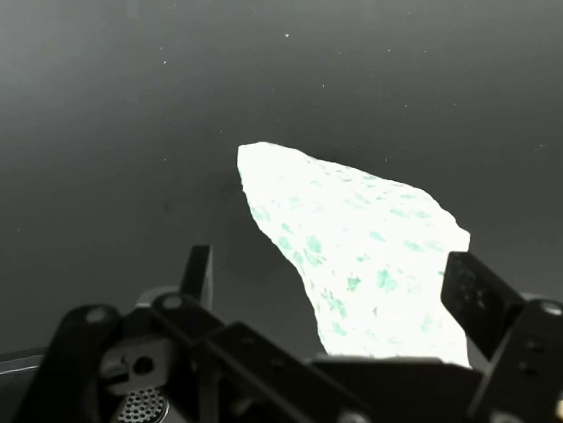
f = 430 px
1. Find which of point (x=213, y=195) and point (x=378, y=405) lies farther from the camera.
point (x=213, y=195)
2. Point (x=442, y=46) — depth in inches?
17.1
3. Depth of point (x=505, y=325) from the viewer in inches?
5.1
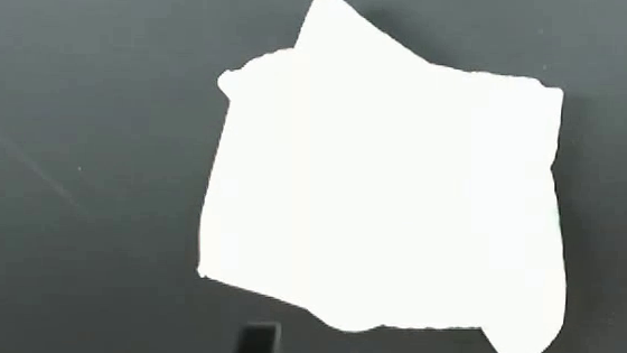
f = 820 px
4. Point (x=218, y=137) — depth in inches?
18.2
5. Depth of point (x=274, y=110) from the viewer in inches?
17.7
